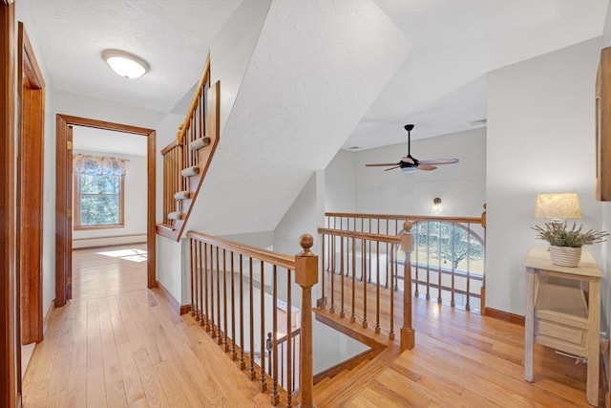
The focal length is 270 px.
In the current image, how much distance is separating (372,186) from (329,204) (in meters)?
1.18

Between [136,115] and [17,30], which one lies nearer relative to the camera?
[17,30]

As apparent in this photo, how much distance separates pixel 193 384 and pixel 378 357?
132 cm

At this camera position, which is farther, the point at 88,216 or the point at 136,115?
the point at 88,216

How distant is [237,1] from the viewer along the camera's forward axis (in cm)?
176

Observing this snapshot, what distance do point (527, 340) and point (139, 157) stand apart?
27.6 ft

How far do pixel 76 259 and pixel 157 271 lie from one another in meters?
3.01

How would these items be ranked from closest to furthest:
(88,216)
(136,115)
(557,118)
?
(557,118) < (136,115) < (88,216)

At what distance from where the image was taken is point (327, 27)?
1.70 m

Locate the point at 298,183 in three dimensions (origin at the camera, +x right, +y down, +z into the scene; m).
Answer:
(-0.08, -0.23, 3.06)

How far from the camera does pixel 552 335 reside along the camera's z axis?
1616 millimetres

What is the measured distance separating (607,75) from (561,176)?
1.54m

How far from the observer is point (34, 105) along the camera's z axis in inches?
83.7

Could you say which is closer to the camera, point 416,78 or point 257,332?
point 416,78

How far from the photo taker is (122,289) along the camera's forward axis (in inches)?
137

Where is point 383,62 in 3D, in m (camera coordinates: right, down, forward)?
(0.64, -1.16, 2.18)

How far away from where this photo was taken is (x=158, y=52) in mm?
2301

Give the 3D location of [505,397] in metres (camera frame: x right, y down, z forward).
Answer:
(1.19, 1.16, 1.59)

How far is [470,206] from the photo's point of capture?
199 inches

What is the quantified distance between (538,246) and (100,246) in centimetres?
823

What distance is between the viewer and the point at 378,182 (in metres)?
6.45

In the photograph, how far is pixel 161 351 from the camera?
2053mm

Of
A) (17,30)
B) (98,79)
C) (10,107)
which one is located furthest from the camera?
(98,79)
